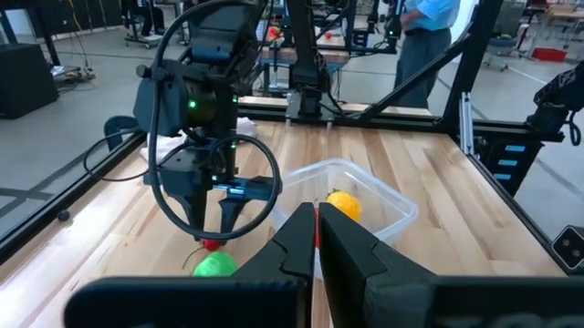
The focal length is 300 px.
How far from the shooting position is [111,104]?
3164mm

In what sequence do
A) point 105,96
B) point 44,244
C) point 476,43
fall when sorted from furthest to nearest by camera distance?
1. point 105,96
2. point 476,43
3. point 44,244

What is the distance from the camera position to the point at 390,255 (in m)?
0.067

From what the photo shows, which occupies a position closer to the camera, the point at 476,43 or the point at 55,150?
the point at 476,43

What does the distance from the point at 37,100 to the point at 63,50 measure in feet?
7.138

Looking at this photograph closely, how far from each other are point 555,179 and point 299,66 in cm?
269.6

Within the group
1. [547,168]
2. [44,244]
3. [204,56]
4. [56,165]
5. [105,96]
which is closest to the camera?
[204,56]

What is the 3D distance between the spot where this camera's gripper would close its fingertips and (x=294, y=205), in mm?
372

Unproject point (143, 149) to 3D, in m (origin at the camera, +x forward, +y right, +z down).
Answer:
(0.612, -0.314, -0.035)

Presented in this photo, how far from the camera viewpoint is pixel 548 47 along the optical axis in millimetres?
4991

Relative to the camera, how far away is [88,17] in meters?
5.031

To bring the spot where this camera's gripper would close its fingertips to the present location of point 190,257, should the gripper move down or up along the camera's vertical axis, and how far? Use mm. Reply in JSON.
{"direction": "down", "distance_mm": 102}

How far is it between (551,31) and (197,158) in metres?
7.012

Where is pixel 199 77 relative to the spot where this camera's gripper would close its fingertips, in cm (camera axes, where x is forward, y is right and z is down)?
(19.1, -10.7, -11.0)

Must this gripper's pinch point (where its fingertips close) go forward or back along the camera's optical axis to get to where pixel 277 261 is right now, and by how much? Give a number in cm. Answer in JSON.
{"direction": "back", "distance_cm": 4.6}

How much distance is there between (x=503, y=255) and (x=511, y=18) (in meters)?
5.953

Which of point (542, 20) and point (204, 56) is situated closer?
point (204, 56)

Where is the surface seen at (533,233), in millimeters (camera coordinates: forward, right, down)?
(453, 371, 104)

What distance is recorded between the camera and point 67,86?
359.3 centimetres

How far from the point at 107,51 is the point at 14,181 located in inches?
150.32

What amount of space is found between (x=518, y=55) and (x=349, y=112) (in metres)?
6.098

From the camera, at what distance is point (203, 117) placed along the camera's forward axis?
308 millimetres

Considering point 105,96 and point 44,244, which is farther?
point 105,96

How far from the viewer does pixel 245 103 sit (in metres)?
0.858

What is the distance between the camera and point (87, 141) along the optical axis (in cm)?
244.4

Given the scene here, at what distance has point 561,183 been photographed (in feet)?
7.585

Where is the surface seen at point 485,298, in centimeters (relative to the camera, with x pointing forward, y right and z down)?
(3.6, 2.4, 1.6)
